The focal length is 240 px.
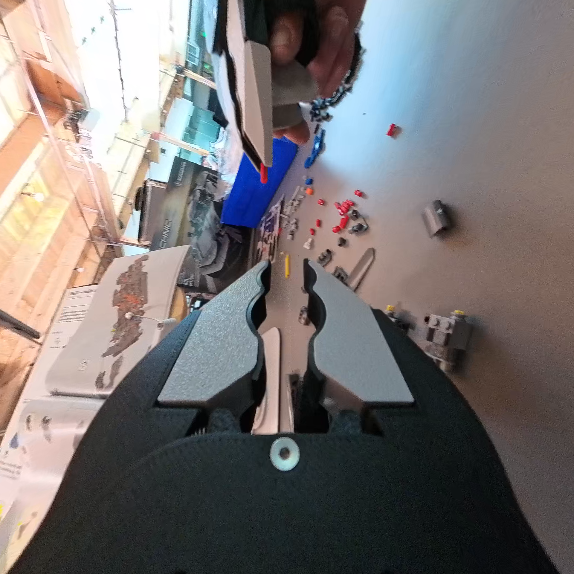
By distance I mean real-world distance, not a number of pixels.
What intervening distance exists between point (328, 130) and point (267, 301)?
0.314 metres

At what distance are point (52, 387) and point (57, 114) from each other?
544.8 cm

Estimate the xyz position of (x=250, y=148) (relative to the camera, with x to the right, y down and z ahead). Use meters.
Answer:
(-0.025, -0.095, 0.166)

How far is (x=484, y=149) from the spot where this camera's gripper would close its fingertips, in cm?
14.5

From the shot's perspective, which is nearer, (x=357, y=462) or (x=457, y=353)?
(x=357, y=462)

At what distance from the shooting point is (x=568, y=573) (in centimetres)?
9.2

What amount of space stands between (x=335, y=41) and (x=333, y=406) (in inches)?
9.42

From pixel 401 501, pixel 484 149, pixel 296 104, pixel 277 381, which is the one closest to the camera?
pixel 401 501

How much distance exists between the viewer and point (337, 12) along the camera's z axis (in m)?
0.167

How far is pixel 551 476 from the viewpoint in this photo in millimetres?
101

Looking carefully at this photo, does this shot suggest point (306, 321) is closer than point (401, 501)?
No

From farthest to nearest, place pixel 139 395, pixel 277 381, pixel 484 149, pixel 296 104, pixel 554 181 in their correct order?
pixel 277 381 → pixel 296 104 → pixel 484 149 → pixel 554 181 → pixel 139 395

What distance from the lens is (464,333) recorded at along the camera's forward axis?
0.449 feet

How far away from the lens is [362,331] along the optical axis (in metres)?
0.084

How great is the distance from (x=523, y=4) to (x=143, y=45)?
6990 millimetres

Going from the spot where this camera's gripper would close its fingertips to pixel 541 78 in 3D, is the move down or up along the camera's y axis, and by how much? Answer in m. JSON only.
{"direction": "up", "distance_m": 0.099}

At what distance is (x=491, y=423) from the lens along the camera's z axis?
0.402 feet

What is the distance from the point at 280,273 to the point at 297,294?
99 millimetres

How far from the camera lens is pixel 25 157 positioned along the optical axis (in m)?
3.253

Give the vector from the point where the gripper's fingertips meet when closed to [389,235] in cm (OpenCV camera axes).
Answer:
(9.1, -3.0, 6.2)

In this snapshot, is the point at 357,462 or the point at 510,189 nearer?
the point at 357,462

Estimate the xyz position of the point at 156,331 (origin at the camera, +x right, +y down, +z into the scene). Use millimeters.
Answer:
(-182, 63, 336)

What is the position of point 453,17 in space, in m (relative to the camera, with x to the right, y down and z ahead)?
(0.136, -0.219, 0.196)

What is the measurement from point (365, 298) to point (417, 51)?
0.238 meters

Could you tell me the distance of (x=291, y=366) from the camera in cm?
33.8

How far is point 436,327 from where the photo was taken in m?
0.146

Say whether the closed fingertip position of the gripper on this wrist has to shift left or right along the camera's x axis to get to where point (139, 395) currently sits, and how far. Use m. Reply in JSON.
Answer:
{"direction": "left", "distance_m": 0.039}
